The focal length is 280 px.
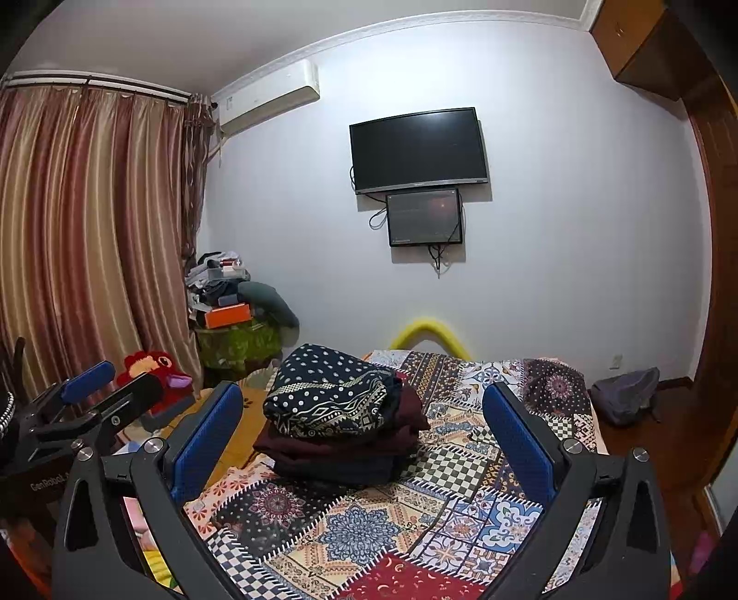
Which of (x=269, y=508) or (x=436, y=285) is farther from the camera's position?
(x=436, y=285)

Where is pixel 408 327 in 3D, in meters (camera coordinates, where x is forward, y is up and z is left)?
(1.582, -0.122, -0.270)

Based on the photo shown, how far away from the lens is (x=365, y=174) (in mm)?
1429

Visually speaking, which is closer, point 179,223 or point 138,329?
point 138,329

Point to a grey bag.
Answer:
[627, 396]

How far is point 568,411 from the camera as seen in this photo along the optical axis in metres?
0.569

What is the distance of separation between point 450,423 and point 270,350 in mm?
1427

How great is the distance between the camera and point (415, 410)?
425 millimetres

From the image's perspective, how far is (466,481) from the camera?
0.406 metres

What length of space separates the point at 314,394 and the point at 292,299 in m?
1.496

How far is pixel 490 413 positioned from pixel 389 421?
12.04 inches

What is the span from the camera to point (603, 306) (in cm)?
116.7

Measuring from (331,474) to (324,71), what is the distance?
204.3cm

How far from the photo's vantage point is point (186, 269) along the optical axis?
176.5 cm

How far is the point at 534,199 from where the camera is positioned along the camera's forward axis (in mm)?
1202

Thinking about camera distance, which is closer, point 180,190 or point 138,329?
point 138,329

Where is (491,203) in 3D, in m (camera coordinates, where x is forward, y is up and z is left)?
(1.292, 0.532, -0.678)

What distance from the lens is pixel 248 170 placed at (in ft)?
5.606
